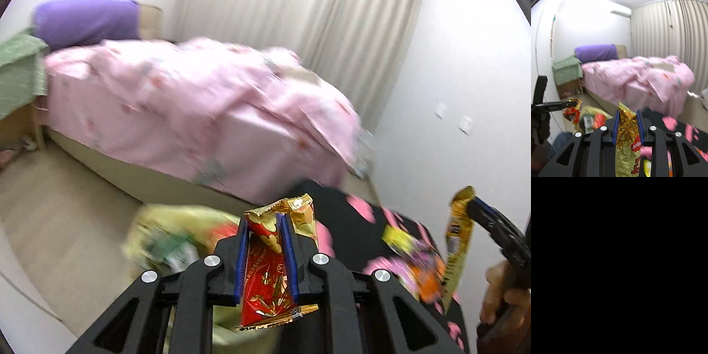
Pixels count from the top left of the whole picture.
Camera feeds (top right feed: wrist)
Input: Could you check if the bed seen at (627, 76) is closer to the camera than 0.4 meters?
Output: No.
Input: In this image, is the spot at pixel (573, 76) over 3.4 meters away from the camera?
Output: No.
Input: Give the depth of the spot at pixel (661, 22) relative to the camera. I need it in m. Reply in plain English.
Output: Along the camera's viewing axis, the spot at pixel (661, 22) is 1.58 meters out.
Input: What is the depth separation between the spot at pixel (616, 133) and the spot at pixel (632, 30), the farther of the two, in m? Reply in plain English.
Output: The difference in camera distance, the spot at pixel (632, 30) minus the spot at pixel (616, 133), is 2.33 meters.
Input: What's the distance from my viewpoint to the spot at pixel (610, 110), in m? Reply in plain English.
Output: The depth of the spot at pixel (610, 110) is 1.07 meters.
Input: Between the spot at pixel (661, 22) and the bed seen at (627, 76), how far is it, in m? Reply in plain English.
Output: Straight-line distance, the bed seen at (627, 76) to the spot at pixel (661, 22): 2.22 meters.
